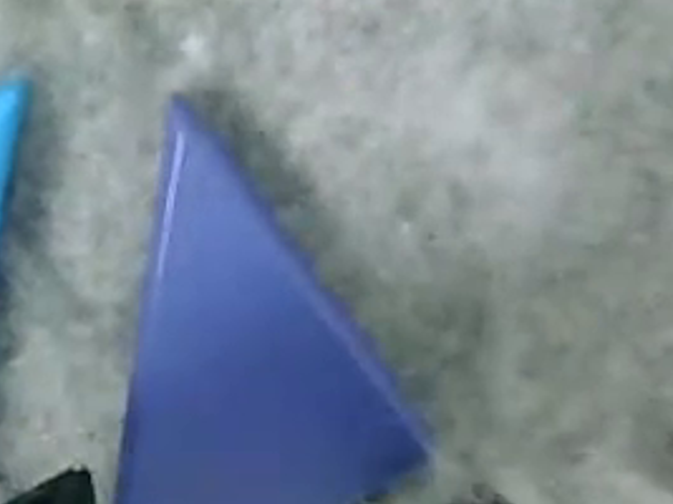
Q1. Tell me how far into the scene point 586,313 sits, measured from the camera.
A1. 129 millimetres.

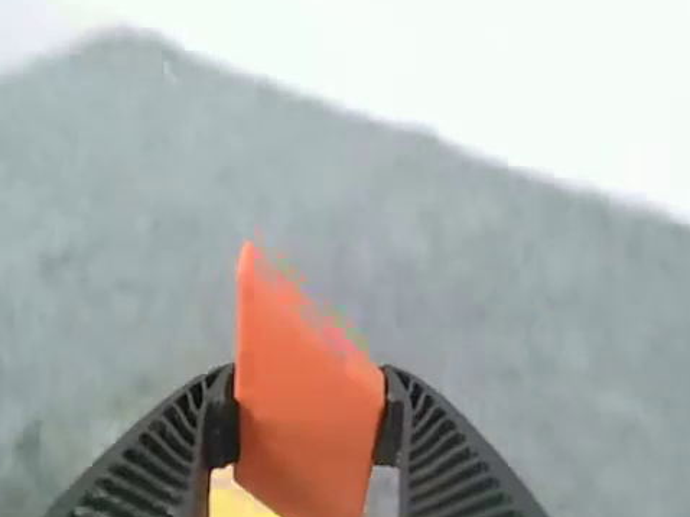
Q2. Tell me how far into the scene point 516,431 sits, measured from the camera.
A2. 297 millimetres.

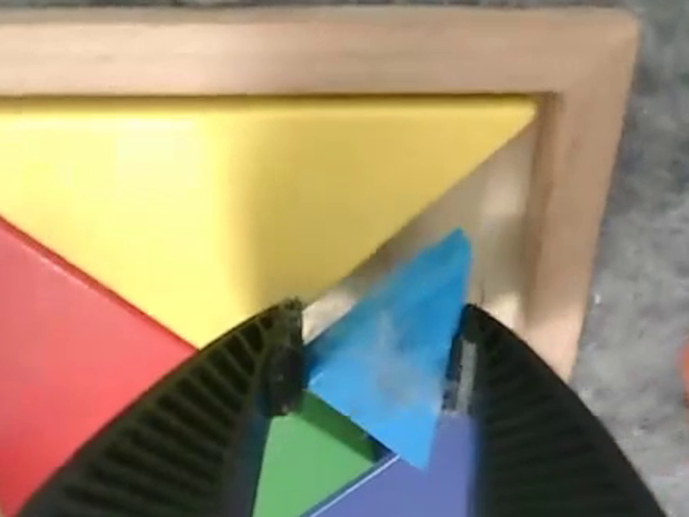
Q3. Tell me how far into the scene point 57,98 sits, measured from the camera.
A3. 103 millimetres.

